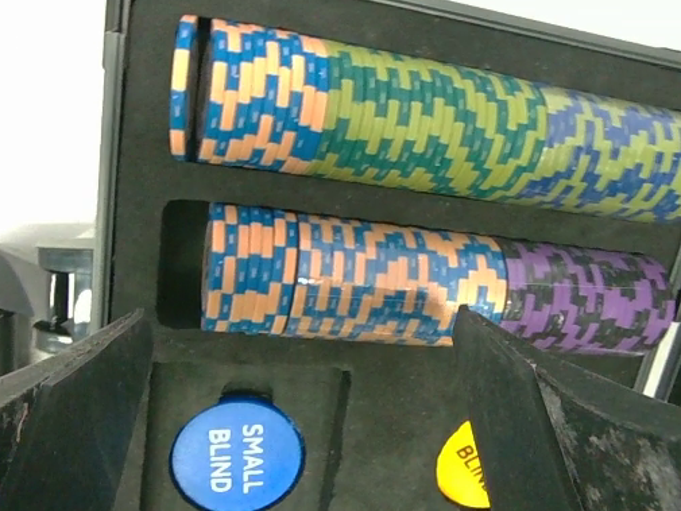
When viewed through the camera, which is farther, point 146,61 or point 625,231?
point 625,231

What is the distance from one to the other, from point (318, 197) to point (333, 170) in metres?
0.013

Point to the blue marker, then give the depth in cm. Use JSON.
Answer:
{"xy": [236, 452], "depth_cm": 19.6}

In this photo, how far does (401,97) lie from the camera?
0.145m

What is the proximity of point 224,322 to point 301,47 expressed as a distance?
0.080m

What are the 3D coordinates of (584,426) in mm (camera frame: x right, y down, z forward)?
(35, 25, 77)

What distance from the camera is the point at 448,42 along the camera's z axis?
15.9cm

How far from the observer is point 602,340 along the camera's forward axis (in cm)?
18.3

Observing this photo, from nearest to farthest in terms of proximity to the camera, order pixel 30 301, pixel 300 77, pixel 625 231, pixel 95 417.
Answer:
1. pixel 95 417
2. pixel 300 77
3. pixel 30 301
4. pixel 625 231

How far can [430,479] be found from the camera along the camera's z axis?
203 millimetres

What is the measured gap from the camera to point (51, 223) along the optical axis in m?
0.195

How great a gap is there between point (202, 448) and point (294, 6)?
0.502 ft

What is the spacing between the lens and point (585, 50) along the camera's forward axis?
6.69 inches

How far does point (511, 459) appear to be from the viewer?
0.107m

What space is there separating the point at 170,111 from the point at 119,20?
0.099 ft

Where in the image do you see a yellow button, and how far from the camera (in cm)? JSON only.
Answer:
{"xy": [467, 468], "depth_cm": 22.3}

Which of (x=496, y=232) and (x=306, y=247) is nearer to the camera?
(x=306, y=247)

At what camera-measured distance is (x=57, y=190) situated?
7.56 inches

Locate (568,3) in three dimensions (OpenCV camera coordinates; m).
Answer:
(0.093, -0.103, 0.216)
